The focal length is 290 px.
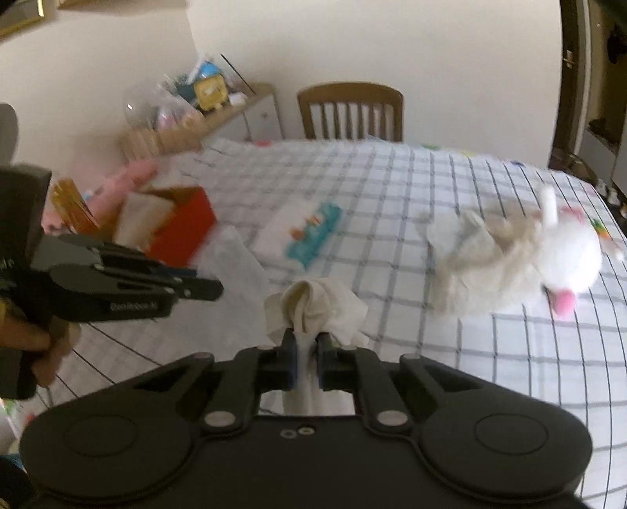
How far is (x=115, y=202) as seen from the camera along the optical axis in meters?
0.588

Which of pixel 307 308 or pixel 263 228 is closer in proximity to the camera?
pixel 307 308

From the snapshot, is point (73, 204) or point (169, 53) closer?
point (73, 204)

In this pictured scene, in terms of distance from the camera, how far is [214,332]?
0.291 metres

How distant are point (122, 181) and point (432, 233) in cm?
76.7

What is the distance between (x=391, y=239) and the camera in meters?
0.353

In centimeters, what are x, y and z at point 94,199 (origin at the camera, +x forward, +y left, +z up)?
(66.1, 61.4, 19.5)

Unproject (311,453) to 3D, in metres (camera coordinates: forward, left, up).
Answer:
(0.047, -0.001, -0.035)

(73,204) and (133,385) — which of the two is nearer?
(133,385)

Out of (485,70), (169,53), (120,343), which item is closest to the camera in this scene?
(120,343)

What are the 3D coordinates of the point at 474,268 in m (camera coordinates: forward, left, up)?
(0.246, -0.160, -0.001)

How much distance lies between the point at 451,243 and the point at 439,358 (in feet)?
0.449

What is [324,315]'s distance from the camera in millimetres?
136

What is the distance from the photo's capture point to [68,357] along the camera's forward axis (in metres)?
0.289

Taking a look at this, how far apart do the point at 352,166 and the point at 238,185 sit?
0.698 ft

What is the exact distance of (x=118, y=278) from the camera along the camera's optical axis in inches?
6.15

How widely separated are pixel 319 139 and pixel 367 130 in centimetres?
23.3

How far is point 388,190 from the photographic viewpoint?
1.409 ft

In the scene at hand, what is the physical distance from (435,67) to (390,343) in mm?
1143

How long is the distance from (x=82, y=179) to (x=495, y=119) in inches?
61.64

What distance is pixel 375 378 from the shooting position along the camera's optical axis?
76 mm

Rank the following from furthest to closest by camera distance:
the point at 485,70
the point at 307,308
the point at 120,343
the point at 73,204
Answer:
the point at 485,70, the point at 73,204, the point at 120,343, the point at 307,308

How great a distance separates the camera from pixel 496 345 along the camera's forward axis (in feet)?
0.743
